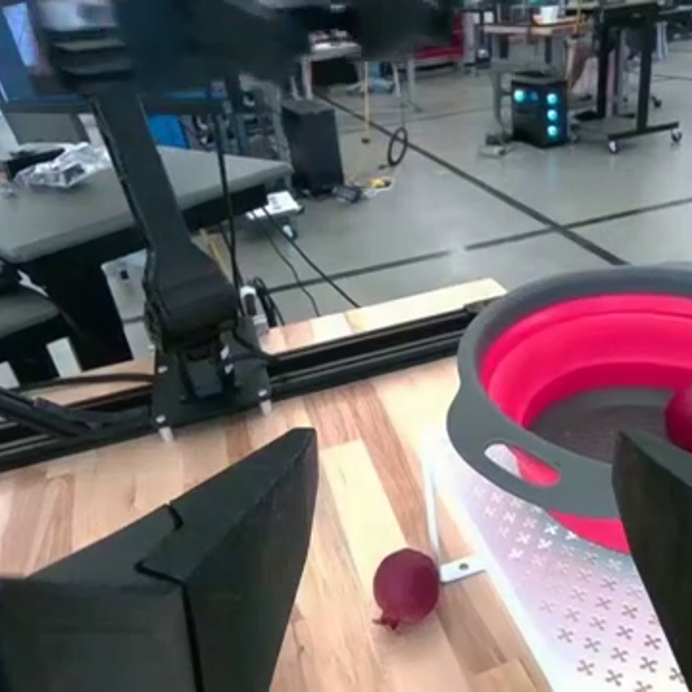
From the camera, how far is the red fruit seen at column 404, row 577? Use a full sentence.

The red fruit seen at column 404, row 577 lies at roughly 42.5 cm from the camera.

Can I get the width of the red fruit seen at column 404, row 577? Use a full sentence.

For the red fruit seen at column 404, row 577, the width is 4.5 cm.

